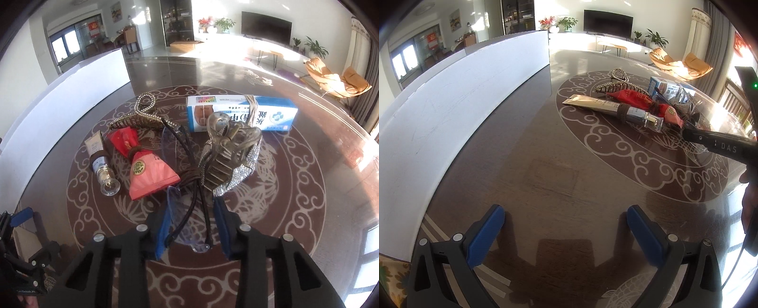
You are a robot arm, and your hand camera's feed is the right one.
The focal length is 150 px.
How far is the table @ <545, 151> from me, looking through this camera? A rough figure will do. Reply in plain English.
That's 0.14 m.
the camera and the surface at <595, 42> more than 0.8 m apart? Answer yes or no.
Yes.
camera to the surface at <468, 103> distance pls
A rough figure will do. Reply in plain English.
It's 0.13 m away.
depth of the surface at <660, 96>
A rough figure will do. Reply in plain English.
It's about 0.19 m away.
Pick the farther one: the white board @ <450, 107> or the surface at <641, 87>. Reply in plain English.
I'd go with the surface at <641, 87>.
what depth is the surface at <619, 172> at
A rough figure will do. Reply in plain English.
About 0.13 m.
